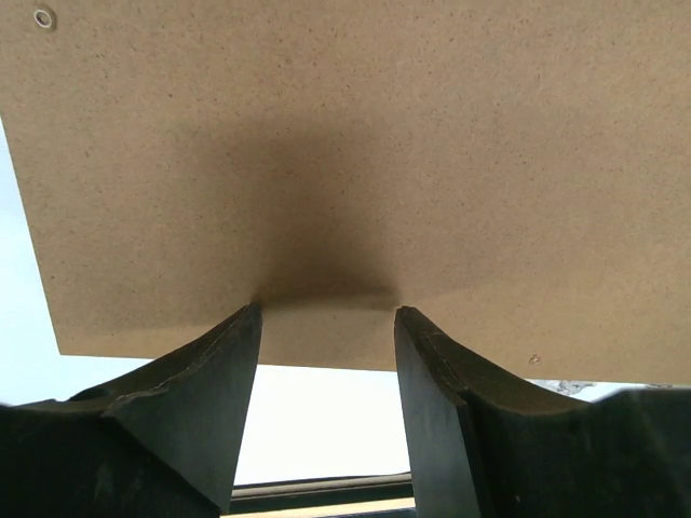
Operator: Hey, which is nearer the camera, the spot at pixel (139, 189) or the spot at pixel (311, 294)?
Robot: The spot at pixel (139, 189)
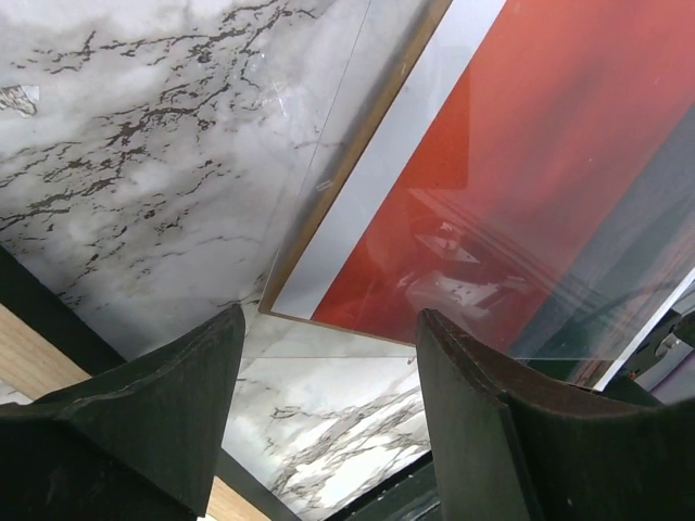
Operator: Hey, which is nearer the camera, the spot at pixel (312, 288) or the spot at pixel (661, 121)?
Robot: The spot at pixel (312, 288)
